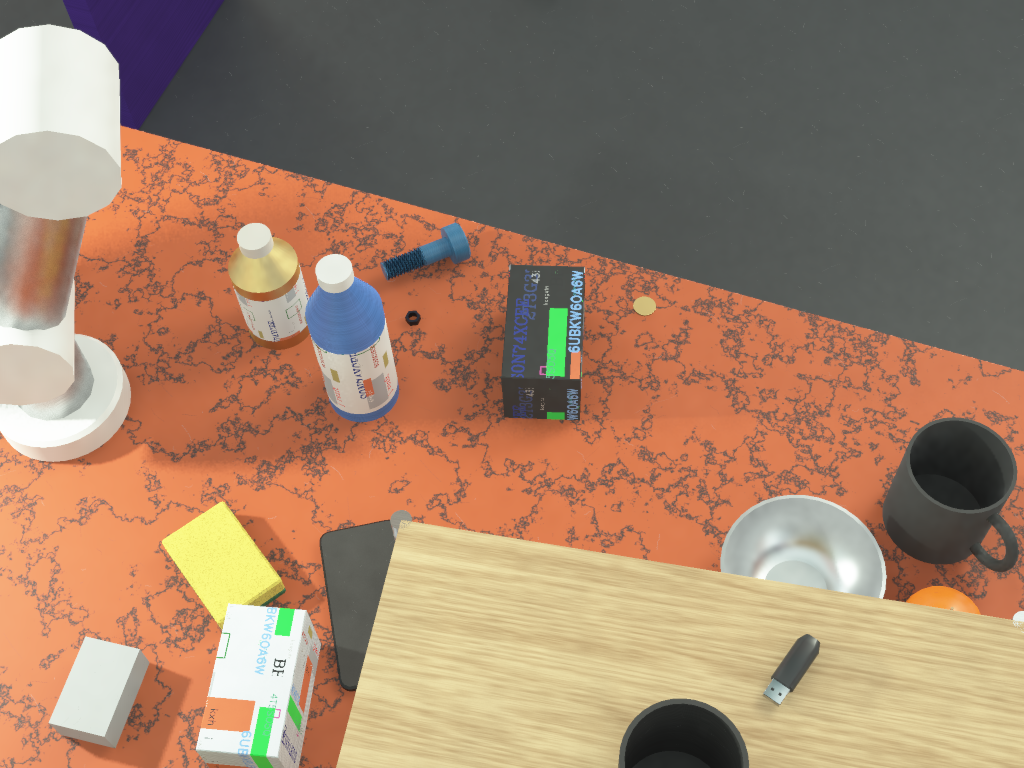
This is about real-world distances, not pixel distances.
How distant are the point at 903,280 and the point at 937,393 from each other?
2.883 feet

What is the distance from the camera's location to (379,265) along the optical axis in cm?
135.7

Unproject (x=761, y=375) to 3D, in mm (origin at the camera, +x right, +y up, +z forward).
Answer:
(231, 8, 1276)

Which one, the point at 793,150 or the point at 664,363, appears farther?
the point at 793,150

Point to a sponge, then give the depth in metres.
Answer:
[223, 563], 1.168 metres

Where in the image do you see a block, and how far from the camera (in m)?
(99, 692), 1.106 m

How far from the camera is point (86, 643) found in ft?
3.703

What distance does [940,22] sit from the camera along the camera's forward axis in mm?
2375

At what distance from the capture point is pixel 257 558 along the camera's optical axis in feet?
3.836

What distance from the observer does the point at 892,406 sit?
1253mm

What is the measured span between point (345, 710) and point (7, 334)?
0.410 meters

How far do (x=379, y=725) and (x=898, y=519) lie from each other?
52.3cm

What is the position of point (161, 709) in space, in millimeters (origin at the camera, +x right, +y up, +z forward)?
(-288, -267, 1129)

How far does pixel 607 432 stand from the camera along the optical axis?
4.101ft

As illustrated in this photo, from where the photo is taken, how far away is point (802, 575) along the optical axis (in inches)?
45.92

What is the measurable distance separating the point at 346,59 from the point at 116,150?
147.6cm

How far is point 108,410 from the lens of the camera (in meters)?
1.242

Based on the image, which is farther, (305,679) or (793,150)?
(793,150)

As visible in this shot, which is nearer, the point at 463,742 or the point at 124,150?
the point at 463,742
